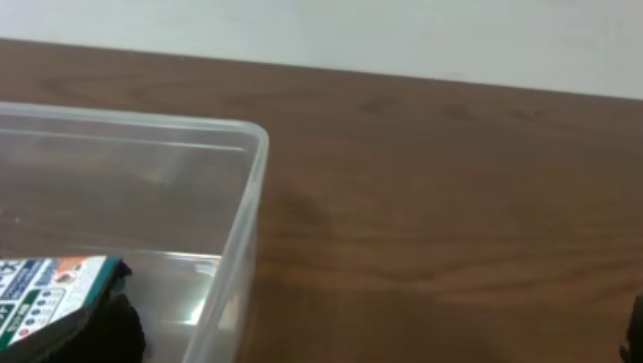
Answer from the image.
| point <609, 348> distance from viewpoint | 292 millimetres. |
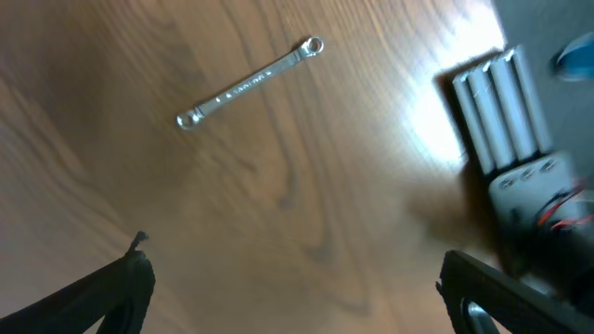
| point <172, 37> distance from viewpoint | 294 millimetres. |
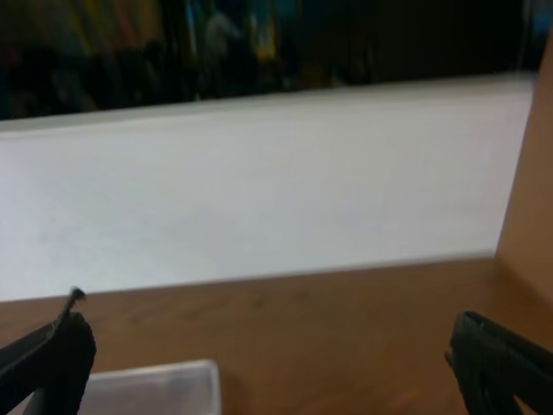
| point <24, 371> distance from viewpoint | 68 millimetres. |
